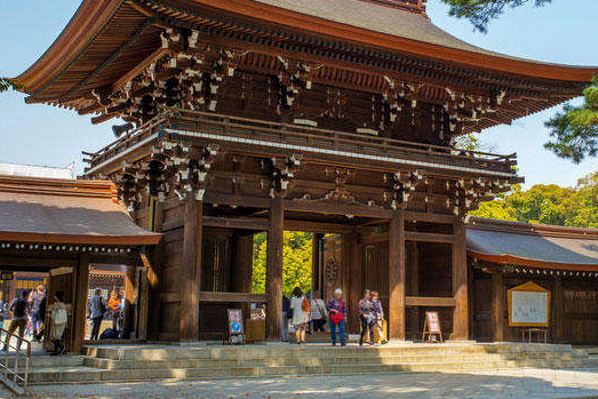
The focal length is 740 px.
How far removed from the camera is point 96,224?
17.3 meters

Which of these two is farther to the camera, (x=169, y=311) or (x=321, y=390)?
(x=169, y=311)

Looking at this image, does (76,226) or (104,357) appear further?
(76,226)

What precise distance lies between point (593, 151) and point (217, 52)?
8.13 m

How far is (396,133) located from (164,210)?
6.32 metres

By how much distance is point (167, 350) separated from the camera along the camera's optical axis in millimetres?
13921

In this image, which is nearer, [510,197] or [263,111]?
[263,111]

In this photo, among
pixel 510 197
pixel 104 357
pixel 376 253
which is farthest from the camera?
pixel 510 197

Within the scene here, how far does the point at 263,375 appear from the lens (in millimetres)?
13792

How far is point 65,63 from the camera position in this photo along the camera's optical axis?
17.4 metres

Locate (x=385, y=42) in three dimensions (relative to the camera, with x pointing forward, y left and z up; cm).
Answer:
(1670, -200, 360)

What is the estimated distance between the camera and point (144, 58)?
1745 centimetres

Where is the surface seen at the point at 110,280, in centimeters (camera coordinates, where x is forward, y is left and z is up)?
(4225, 1039, -446)

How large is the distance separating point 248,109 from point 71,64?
164 inches

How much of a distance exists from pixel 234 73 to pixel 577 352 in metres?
10.9

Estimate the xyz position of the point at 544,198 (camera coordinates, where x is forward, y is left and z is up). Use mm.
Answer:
(55821, -19059, 75)

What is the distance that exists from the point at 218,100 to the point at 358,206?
4276 millimetres

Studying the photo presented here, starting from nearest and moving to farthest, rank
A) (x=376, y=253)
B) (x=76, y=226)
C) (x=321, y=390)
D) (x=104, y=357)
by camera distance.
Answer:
(x=321, y=390) < (x=104, y=357) < (x=76, y=226) < (x=376, y=253)

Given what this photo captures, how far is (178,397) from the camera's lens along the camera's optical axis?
10.6m

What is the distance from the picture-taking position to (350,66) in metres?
17.3

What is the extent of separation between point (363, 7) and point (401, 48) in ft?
21.4

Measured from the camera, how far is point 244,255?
18.8 m

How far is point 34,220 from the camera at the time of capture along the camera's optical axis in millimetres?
16677
